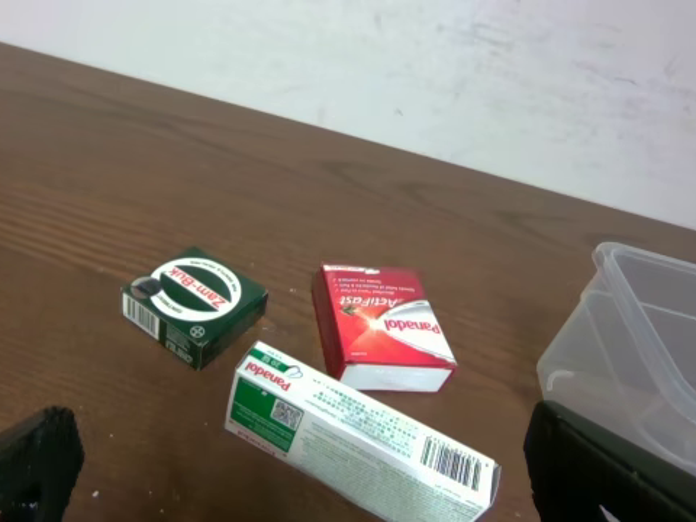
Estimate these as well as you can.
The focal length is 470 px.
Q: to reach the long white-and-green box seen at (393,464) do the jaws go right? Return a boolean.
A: true
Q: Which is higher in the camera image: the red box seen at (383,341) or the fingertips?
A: the red box seen at (383,341)
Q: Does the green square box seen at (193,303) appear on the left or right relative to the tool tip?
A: left
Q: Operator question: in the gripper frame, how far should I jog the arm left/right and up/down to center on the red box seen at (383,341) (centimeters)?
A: 5.4 to the right / 9.4 down
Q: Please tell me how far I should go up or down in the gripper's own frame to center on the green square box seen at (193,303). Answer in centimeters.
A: 7.3 down
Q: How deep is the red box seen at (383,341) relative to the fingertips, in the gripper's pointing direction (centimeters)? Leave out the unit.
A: 16.1
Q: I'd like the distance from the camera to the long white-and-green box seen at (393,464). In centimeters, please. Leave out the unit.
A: 20.0
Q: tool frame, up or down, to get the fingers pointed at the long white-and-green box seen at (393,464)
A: down
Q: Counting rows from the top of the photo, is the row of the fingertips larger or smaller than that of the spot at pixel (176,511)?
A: smaller
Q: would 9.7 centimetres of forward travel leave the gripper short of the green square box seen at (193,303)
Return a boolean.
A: true
